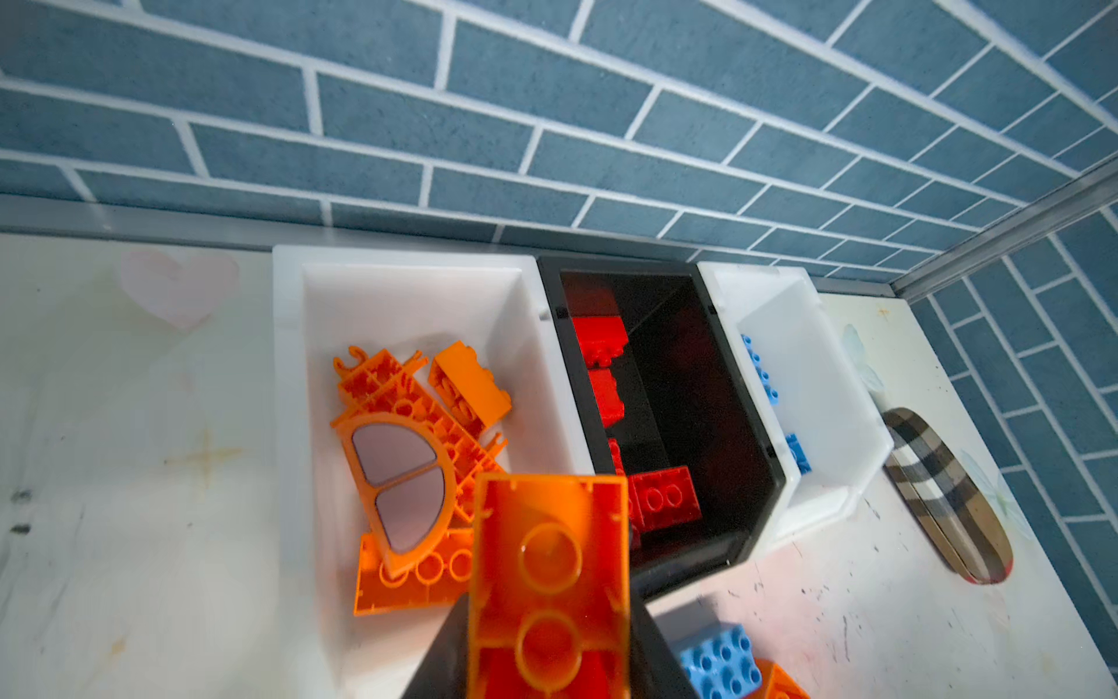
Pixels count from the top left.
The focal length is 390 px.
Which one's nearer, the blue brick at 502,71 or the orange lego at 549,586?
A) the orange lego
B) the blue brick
A
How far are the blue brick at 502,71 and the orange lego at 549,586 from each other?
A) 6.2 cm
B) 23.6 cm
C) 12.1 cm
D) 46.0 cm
B
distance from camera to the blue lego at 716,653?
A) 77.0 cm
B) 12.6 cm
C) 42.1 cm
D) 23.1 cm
D
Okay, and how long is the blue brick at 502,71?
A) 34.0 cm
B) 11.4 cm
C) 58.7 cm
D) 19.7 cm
B
